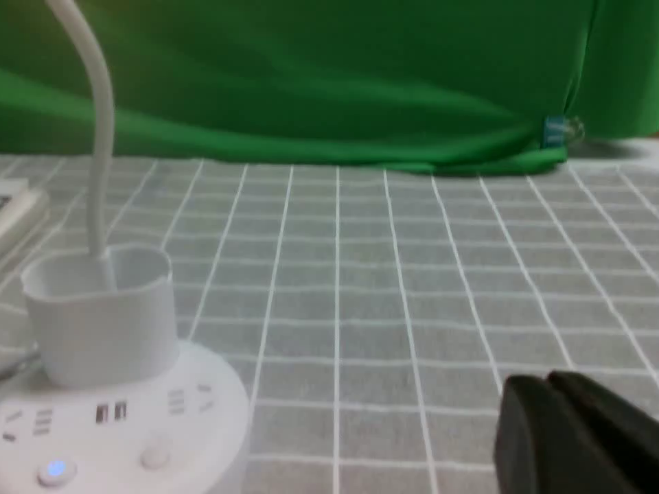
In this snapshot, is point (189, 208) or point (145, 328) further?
point (189, 208)

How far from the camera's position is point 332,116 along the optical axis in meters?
0.628

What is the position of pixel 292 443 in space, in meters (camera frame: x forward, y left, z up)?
(0.321, 0.019, -0.102)

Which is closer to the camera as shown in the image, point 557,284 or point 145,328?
point 145,328

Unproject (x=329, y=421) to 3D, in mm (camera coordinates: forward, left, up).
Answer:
(334, 0, -94)

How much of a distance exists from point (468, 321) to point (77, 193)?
14.87 inches

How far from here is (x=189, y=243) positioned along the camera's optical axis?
1.643 feet

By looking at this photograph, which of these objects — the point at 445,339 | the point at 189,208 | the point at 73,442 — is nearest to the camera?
the point at 73,442

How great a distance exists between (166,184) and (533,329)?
36.7 cm

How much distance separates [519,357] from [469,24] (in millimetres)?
331

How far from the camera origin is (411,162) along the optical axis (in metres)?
0.642

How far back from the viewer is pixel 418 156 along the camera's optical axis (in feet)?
2.099

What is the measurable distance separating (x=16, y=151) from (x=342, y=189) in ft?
1.153

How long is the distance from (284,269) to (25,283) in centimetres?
20.7

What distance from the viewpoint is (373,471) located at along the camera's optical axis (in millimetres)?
307

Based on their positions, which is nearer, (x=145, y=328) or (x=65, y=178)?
(x=145, y=328)

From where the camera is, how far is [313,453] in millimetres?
316

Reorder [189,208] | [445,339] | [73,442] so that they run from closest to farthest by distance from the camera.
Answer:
[73,442], [445,339], [189,208]

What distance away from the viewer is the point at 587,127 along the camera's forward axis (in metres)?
0.635

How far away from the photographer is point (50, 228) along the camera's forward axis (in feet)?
1.682

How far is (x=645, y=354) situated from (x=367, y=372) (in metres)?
0.175

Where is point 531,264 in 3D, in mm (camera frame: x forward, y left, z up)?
(484, -156, -14)

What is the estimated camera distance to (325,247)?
49.9cm
